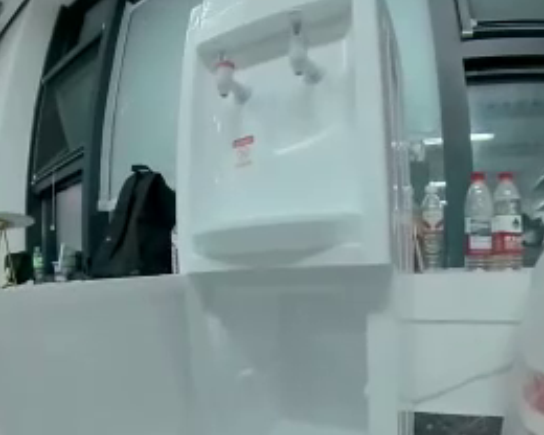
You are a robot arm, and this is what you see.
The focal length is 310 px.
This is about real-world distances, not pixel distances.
Input: Between pixel <461, 381> and pixel <201, 417>, what's the distance? Reply in plain English.
Output: 0.466 m
Input: Is pixel <488, 348> in front of pixel <432, 252>, as seen from the camera? (Y/N)
Output: Y.
Input: Work out which of pixel <390, 82> and pixel <461, 381> is closer to the camera. Reply in plain English.
Output: Pixel <390, 82> sits closer.
Input: What distance separates pixel <279, 245> from pixel <432, 252>? Reply in plain English.
Output: It comes to 0.542 m.
Input: Has pixel <279, 245> got more than 0.2 m of space between it and the camera? (Y/N)
Output: Y.
Input: Camera distance of pixel <201, 417>? Reply in plain English.
Output: Roughly 0.415 m.
Input: What's the distance to pixel <270, 237> from the camera position? Reply in plain English.
Output: Depth: 0.363 m.
